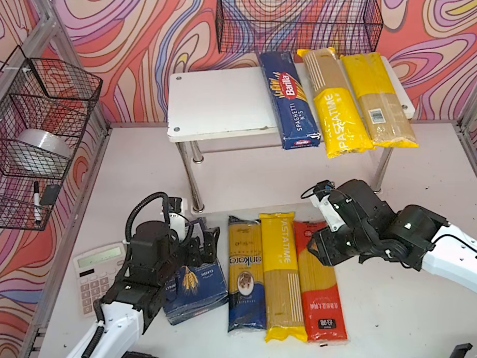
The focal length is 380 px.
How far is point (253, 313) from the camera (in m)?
0.829
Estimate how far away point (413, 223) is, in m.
0.543
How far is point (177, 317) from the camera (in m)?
0.803
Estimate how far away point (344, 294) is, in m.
0.886
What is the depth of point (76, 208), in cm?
108.5
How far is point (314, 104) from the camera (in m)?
0.783
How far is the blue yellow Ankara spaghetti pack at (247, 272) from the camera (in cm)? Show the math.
Endpoints: (247, 218), (247, 327)
Real size ~ 26.5 cm
Size in pixels = 327 - 218 = 109 px
Distance from the camera = focal length * real size / size in pixels = 380 * 26.5 / 109 = 92.4 cm
